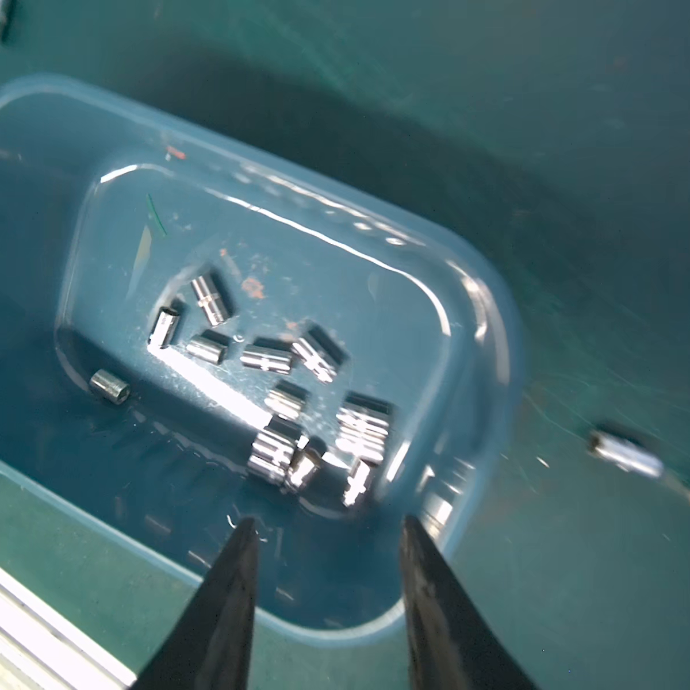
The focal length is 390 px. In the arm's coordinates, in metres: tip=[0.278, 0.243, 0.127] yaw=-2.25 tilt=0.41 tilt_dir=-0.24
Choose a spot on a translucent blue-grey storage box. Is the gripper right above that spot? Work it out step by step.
Translucent blue-grey storage box: pixel (6, 250)
Going straight down, the gripper lands at: (365, 420)
Offset right in the image ≈ -0.175 m
Offset up in the image ≈ 0.078 m
Image right, in the arm's axes = (cos(yaw), sin(yaw)) = (cos(-2.25), sin(-2.25)) = (-0.628, -0.778)
Image up, in the arm's axes = (-sin(yaw), cos(yaw)) = (0.778, -0.628)
Move = offset right × image right + offset up × image up = -0.175 × (-0.628, -0.778) + 0.078 × (0.778, -0.628) = (0.171, 0.087) m
Goal = tip + move = (0.278, 0.243) + (0.171, 0.087) = (0.449, 0.330) m
Length of the move = √(0.171² + 0.087²) = 0.192 m
Lined up (within 0.02 m)? 0.192 ≥ 0.02, so no
